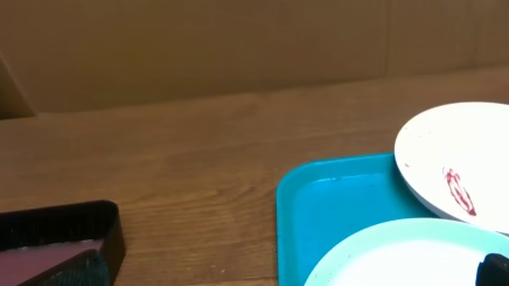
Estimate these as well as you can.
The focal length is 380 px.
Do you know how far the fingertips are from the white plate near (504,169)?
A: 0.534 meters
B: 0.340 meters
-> B
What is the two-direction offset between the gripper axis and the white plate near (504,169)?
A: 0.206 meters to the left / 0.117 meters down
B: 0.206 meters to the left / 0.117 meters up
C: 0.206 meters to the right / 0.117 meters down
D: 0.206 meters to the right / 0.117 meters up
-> C
